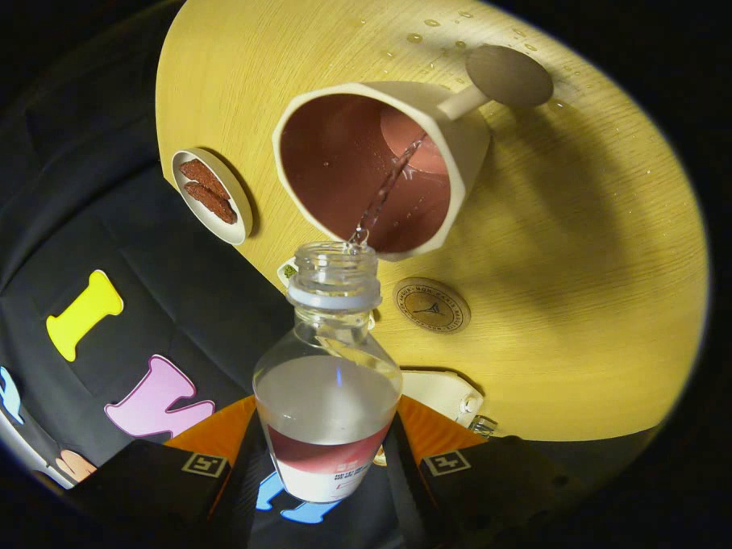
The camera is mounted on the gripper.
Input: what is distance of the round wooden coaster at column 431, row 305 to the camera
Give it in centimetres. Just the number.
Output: 28.4
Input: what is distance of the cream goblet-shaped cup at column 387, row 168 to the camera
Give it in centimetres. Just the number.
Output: 15.5
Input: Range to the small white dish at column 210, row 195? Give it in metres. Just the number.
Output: 0.354
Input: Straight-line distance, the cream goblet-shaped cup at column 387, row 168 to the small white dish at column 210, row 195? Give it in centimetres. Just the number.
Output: 33.4
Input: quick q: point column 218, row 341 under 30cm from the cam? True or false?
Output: false
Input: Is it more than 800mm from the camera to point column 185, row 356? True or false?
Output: false
